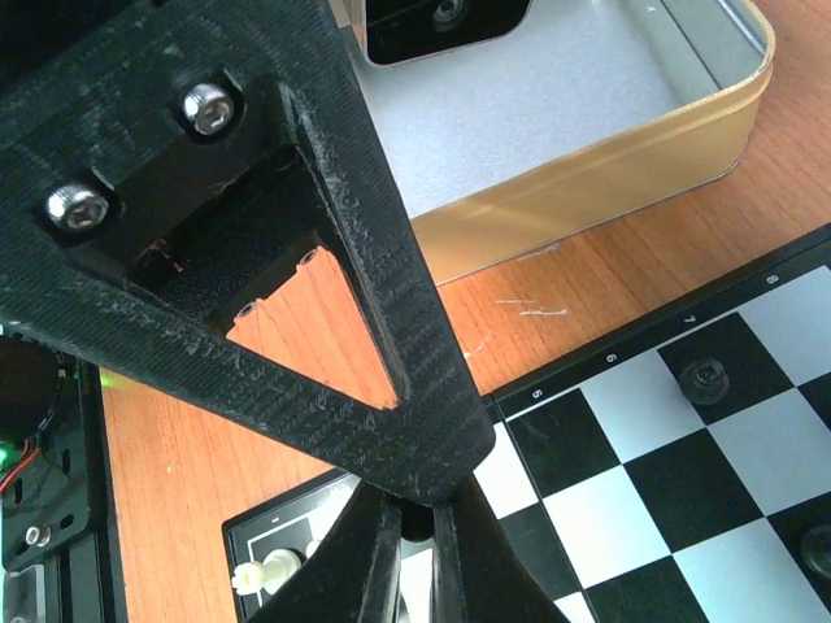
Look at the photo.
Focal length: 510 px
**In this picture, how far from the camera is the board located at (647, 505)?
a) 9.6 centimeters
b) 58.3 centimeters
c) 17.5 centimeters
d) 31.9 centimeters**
c

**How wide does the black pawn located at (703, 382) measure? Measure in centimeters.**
1.6 centimeters.

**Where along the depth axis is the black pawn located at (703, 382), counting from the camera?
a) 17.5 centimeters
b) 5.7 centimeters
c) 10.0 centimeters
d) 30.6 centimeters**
a

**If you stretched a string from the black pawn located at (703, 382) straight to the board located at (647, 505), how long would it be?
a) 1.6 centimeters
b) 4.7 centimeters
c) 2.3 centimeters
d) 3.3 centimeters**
b

